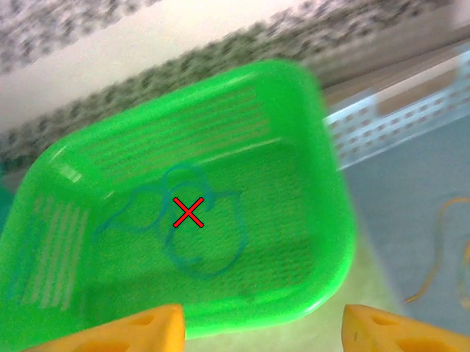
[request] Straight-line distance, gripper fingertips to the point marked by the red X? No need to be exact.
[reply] 0.32 meters
